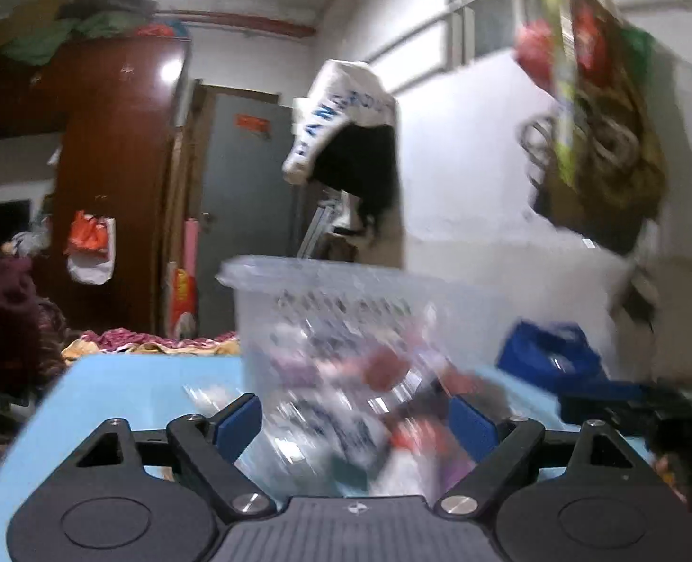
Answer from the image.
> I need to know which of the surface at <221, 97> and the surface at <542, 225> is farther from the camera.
the surface at <221, 97>
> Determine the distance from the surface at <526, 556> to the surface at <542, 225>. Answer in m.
~1.0 meters
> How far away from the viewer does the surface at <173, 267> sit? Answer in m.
~2.3 meters
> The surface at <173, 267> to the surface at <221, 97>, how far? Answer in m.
~1.4 meters
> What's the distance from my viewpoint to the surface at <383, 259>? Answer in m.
~1.6 meters
